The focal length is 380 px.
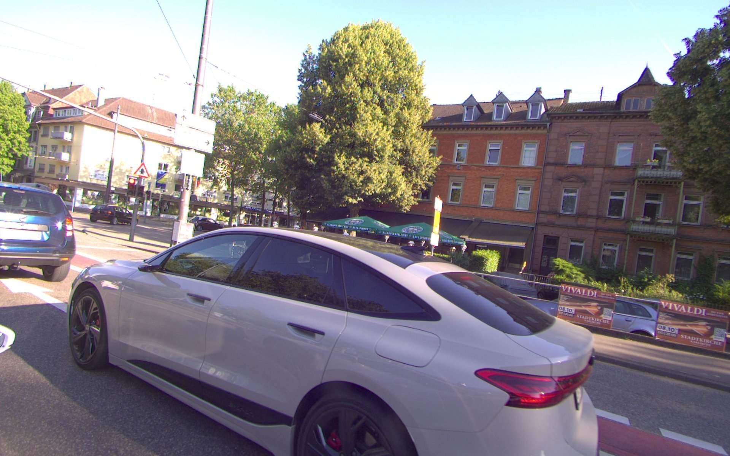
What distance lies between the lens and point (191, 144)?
16834mm

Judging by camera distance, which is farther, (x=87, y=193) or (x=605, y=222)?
(x=87, y=193)

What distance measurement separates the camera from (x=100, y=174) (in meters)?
53.0

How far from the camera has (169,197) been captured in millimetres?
58355

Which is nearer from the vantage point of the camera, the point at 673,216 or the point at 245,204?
the point at 673,216

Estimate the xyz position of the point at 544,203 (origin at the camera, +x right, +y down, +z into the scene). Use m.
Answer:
(13.84, -2.64, 29.20)

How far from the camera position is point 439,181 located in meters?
33.6

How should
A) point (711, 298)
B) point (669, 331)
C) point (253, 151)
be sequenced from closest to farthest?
point (669, 331), point (711, 298), point (253, 151)

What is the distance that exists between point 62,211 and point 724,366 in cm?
1230

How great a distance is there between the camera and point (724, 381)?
240 inches

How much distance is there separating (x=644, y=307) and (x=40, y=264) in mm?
13716

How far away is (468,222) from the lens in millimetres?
31825

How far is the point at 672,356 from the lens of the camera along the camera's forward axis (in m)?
7.43

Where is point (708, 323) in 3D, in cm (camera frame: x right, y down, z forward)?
(735, 178, 807)

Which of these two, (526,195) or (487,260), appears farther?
(526,195)

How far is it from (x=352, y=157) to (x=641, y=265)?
71.3 feet

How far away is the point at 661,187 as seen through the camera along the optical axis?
1013 inches

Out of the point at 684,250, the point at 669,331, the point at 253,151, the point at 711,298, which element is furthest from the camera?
the point at 253,151

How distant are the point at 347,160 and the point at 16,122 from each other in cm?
5105

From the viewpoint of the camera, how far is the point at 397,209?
1227 inches

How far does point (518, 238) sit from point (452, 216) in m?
6.49

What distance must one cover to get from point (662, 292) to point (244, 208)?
199ft

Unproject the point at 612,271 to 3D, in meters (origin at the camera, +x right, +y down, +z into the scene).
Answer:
(16.95, 2.23, 25.88)
